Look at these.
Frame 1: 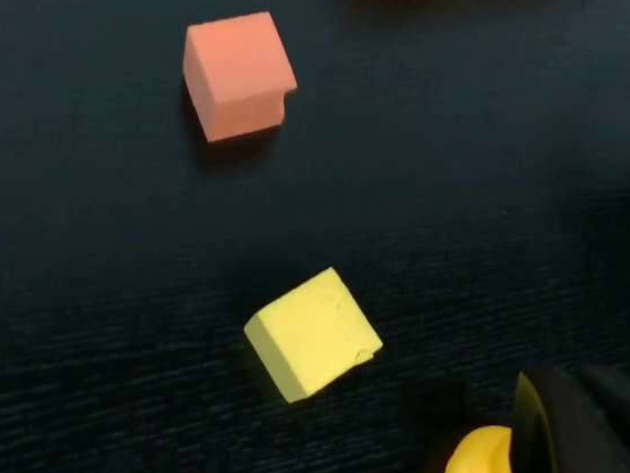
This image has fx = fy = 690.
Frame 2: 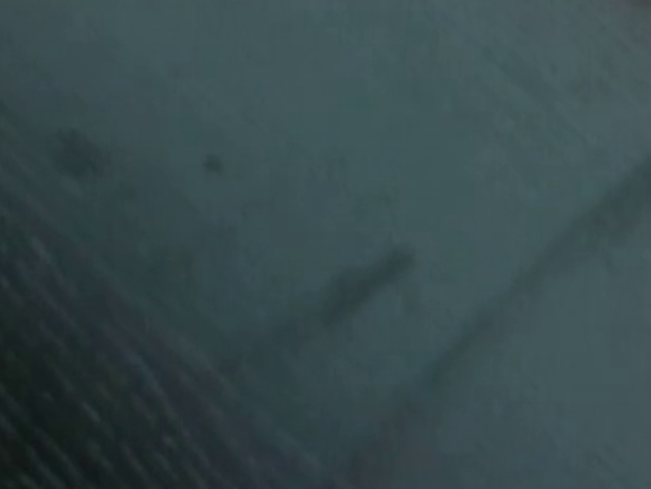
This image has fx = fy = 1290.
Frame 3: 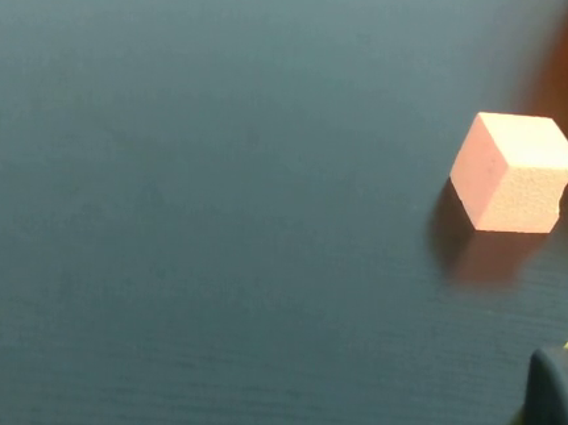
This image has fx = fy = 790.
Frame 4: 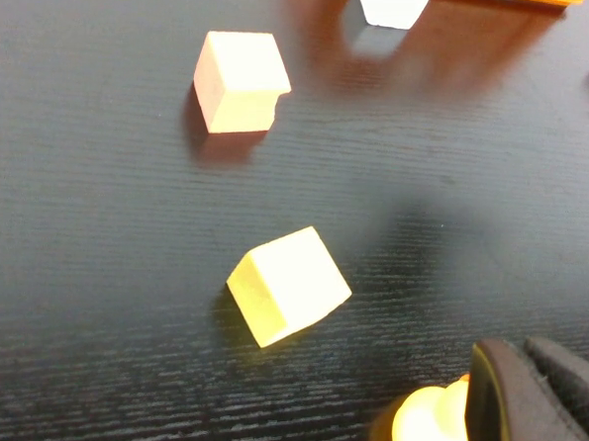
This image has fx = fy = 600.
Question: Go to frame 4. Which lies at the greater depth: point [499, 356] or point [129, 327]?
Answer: point [129, 327]

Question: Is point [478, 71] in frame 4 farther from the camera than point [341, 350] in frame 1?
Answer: yes

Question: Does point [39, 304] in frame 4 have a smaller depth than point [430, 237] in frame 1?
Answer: yes

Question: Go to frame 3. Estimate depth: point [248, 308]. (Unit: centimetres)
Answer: 28.3 cm

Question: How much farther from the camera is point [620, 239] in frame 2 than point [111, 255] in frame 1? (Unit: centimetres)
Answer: 5.6 cm

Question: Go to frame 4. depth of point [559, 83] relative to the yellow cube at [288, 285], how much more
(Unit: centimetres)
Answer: 21.5 cm

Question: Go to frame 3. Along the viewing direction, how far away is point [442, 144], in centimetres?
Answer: 38.9 cm

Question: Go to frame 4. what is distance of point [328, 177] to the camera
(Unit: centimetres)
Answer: 34.1 cm

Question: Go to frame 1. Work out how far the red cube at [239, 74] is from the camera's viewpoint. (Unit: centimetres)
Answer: 28.7 cm

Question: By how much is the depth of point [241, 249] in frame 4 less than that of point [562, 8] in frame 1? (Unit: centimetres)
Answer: 9.4 cm

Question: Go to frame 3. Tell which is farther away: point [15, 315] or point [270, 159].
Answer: point [270, 159]

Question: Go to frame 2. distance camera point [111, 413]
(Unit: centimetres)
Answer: 29.2 cm

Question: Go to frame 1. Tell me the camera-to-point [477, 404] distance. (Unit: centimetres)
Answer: 30.3 cm

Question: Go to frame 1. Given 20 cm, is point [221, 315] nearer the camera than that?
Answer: no

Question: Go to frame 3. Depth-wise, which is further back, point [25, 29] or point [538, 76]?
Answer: point [538, 76]

